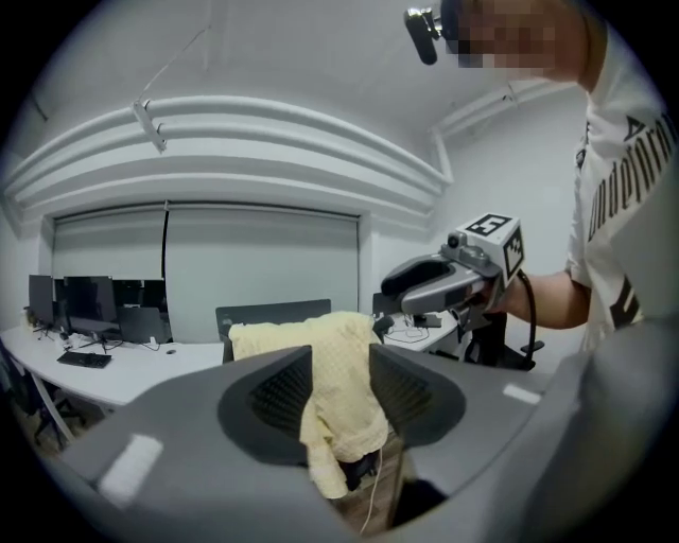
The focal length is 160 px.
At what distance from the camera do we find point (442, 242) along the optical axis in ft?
5.70

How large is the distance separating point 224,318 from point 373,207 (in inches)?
59.49

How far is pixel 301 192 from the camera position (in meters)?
1.14

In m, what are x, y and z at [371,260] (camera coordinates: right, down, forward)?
(0.285, -0.085, 1.459)

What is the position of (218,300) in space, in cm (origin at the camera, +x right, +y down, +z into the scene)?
(-95.0, 24.1, 104.8)

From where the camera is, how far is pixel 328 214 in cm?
143.0

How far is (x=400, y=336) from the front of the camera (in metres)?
1.05

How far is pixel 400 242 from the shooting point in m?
1.65

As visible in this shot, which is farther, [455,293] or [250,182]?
[250,182]

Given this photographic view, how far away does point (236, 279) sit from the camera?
3.648 feet

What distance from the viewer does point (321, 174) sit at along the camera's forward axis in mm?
1144

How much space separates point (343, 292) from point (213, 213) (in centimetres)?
131.2

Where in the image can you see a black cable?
[533,322]

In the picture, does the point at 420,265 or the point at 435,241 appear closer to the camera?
the point at 420,265

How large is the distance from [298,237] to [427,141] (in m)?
2.16

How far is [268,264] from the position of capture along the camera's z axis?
122.4cm

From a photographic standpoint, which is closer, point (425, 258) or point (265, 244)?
point (425, 258)

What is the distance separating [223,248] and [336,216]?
1015mm
